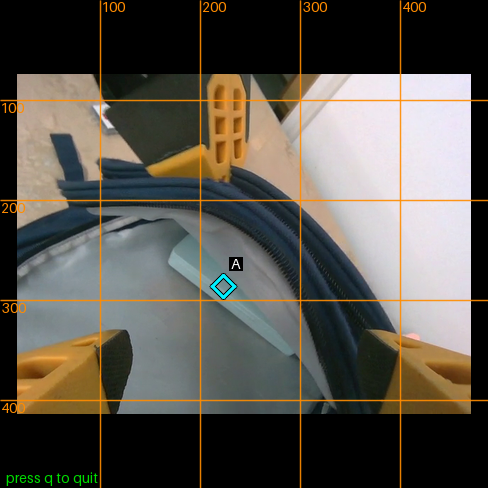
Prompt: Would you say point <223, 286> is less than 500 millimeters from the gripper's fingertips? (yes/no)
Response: Yes.

